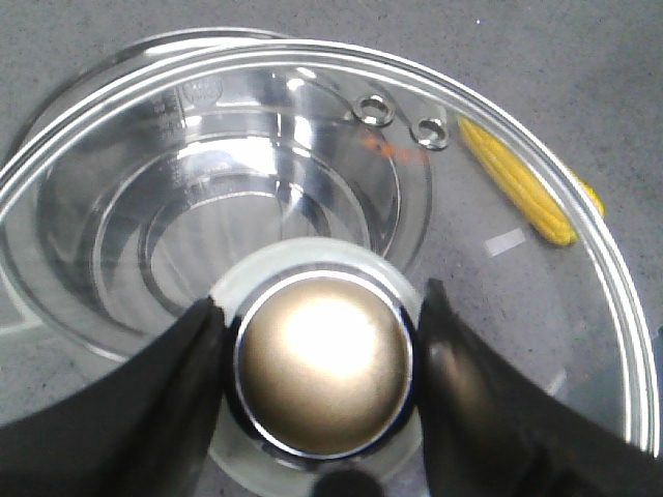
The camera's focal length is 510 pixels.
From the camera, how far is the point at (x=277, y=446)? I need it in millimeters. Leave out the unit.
106
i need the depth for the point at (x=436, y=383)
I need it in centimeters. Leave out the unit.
10.5
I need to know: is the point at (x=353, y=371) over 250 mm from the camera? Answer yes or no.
No.
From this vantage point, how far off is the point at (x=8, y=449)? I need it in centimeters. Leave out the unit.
6.2
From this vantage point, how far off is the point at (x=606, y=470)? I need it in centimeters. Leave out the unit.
6.3
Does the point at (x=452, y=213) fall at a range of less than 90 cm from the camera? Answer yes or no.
Yes.
